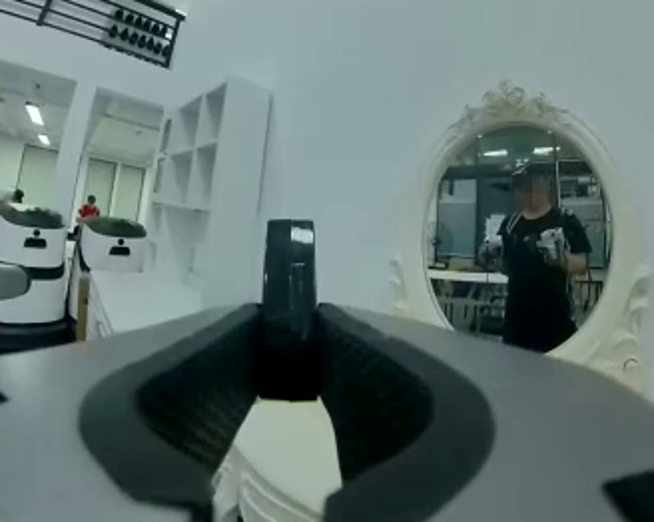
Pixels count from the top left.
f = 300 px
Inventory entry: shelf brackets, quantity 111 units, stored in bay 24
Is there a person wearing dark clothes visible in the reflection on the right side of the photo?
Yes, there is

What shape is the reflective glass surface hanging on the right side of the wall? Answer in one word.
Oval

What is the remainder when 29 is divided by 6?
The remainder is 5

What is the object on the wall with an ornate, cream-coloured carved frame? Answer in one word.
Mirror

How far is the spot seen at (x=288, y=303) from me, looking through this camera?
116 millimeters.

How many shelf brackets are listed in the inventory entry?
111 units

